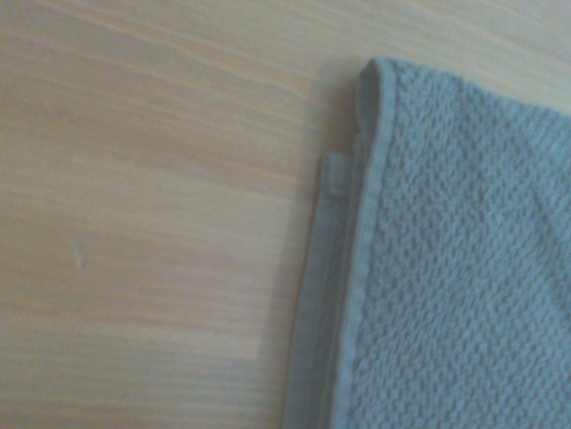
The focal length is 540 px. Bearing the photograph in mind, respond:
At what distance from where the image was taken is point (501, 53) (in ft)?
0.808

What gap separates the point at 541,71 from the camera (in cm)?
25.5

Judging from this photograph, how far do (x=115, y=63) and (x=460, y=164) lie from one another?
5.01 inches

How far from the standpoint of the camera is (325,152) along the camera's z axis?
0.671 feet

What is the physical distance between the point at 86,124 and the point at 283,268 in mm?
81

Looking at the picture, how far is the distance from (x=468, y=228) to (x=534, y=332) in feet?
0.166

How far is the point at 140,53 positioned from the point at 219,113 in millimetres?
32

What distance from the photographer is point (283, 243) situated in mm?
193

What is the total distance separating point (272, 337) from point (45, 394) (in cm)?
7.2

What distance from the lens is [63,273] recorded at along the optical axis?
0.163 metres

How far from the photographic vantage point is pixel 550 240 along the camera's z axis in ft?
0.720

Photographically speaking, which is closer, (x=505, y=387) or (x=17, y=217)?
(x=17, y=217)

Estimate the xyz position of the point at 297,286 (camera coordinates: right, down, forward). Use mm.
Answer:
(5, 24, 194)

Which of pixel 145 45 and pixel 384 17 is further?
pixel 384 17

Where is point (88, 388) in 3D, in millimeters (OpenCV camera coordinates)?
(-58, 50, 162)

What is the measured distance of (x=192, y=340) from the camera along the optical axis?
176 millimetres

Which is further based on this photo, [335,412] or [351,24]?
[351,24]

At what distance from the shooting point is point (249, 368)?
183 mm

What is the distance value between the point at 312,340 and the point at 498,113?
117 millimetres

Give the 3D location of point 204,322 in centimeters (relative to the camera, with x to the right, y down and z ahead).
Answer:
(-2.6, 3.3, 17.8)

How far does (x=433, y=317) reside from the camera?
0.189 meters
